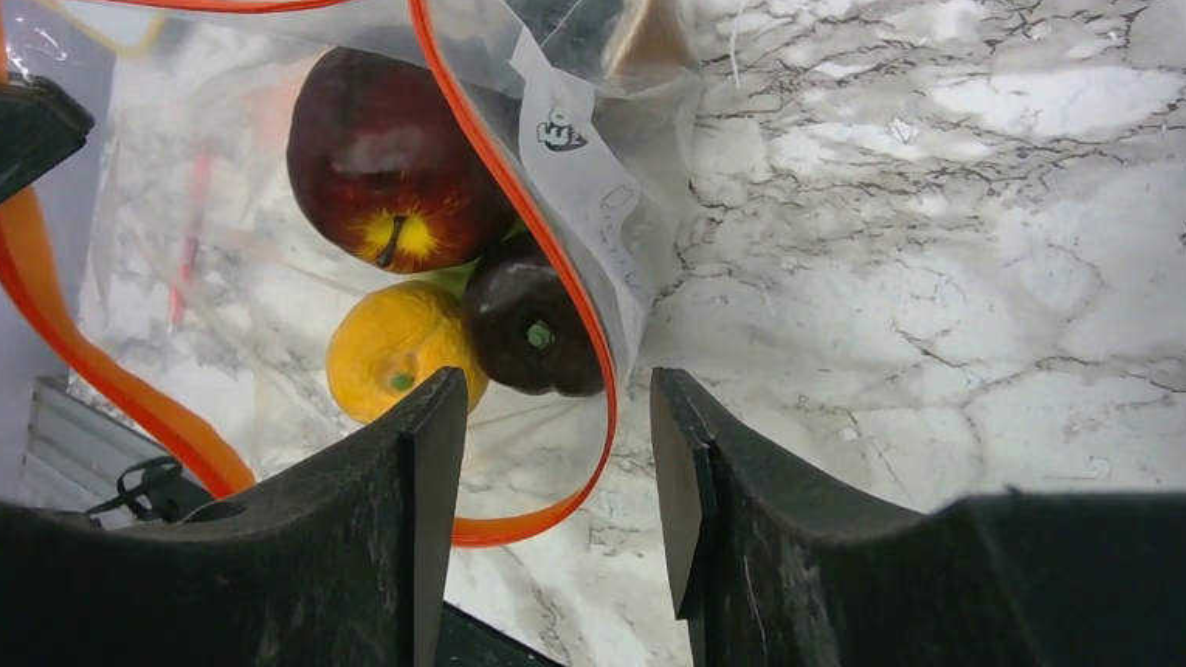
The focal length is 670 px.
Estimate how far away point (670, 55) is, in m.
0.28
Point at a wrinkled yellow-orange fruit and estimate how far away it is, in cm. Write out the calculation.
Position in the image: (396, 340)
Edges: (326, 359), (466, 342)
Size in pixels = √((466 - 326)² + (359 - 342)²) = 141 px
Actual size ≈ 4.6 cm
Distance = focal length · actual size / size in pixels = 670 · 4.6 / 141 = 21.9 cm
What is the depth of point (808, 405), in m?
0.28
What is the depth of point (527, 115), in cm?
15.4
